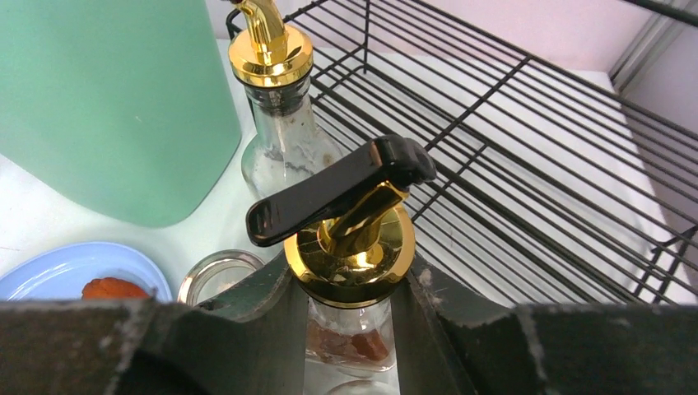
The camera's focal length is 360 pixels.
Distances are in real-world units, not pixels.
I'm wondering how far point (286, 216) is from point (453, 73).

0.514 m

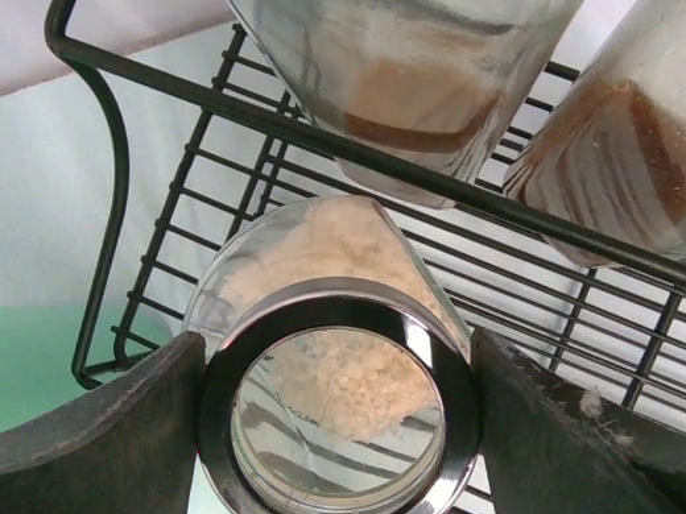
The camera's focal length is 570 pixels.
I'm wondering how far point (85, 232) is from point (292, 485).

0.343 m

